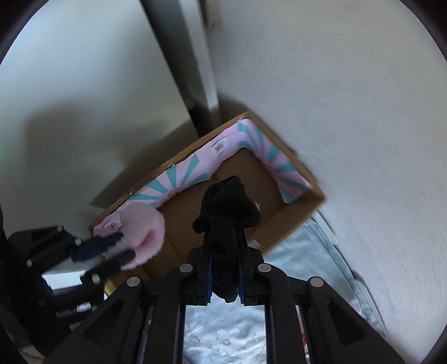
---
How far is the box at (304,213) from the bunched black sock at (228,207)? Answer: 11.9 cm
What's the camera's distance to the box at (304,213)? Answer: 18.4 cm
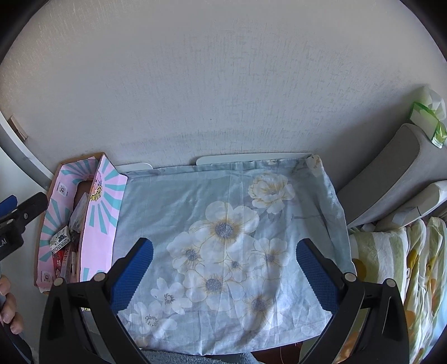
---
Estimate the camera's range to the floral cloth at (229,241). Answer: 33.5 cm
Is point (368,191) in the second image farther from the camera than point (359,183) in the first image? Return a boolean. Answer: true
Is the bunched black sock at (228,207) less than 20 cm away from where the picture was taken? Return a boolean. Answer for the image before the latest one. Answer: true
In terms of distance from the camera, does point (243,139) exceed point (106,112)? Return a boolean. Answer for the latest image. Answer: true
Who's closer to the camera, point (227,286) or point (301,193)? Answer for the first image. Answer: point (227,286)
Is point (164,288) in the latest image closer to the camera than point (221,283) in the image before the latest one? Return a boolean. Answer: false
